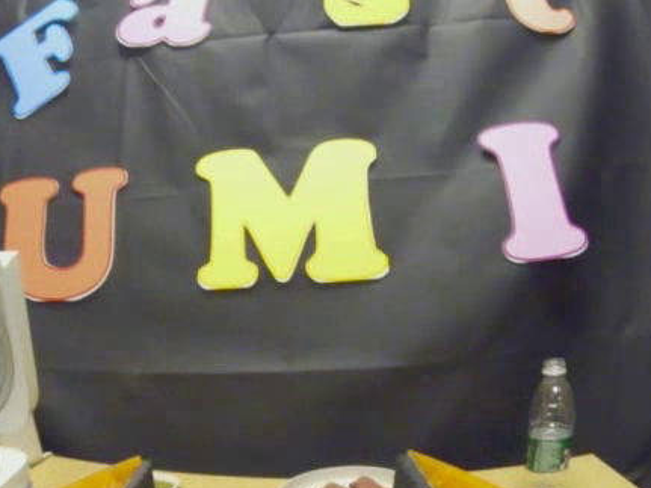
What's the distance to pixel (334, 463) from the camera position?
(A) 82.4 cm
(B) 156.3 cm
A
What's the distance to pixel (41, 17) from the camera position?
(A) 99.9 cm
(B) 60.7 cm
A
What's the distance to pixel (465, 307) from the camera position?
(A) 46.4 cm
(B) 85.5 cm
B
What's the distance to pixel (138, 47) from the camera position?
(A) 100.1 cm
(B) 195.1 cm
A
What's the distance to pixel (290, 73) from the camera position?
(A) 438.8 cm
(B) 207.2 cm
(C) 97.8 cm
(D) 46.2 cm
C
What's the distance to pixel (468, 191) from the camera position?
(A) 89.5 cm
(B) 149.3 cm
A
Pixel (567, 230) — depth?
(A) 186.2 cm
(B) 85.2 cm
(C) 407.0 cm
B
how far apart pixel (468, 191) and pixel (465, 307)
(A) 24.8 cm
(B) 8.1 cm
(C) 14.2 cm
A
